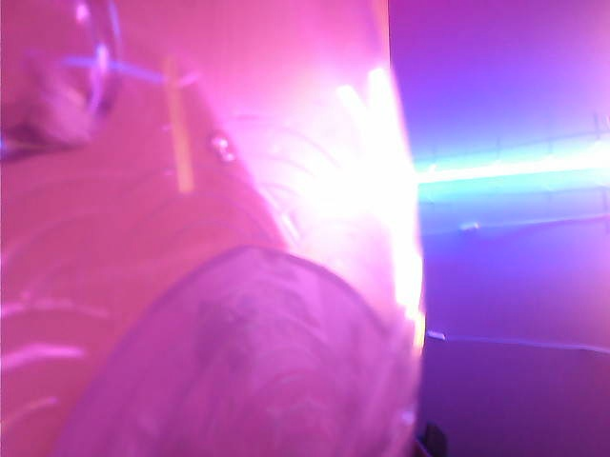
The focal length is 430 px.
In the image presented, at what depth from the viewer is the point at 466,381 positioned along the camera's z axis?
5.342 ft

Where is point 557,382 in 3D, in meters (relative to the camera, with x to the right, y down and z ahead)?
(0.849, 0.535, 1.498)

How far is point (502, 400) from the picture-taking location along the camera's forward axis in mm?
1568

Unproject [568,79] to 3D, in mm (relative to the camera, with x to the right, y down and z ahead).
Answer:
(907, -520, 1530)

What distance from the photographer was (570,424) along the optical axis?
1468mm

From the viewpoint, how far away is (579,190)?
4.953 feet

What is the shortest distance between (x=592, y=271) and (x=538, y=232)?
0.682ft

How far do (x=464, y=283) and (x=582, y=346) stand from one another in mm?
426

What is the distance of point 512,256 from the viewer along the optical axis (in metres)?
1.60

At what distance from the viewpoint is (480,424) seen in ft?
5.22

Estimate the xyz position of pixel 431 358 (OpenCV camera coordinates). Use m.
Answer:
(0.470, 0.512, 1.693)

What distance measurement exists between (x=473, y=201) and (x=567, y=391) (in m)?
0.73

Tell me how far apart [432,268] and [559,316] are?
46.0 centimetres

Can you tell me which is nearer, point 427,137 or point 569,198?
point 569,198

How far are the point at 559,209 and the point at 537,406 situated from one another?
2.268 feet

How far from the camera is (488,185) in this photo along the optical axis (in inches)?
64.77

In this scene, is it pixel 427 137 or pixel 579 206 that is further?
pixel 427 137

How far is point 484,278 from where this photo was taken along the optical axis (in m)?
1.63

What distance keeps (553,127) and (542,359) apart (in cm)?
82.1

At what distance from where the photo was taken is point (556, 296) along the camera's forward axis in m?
1.52

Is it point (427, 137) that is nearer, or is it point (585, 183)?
point (585, 183)
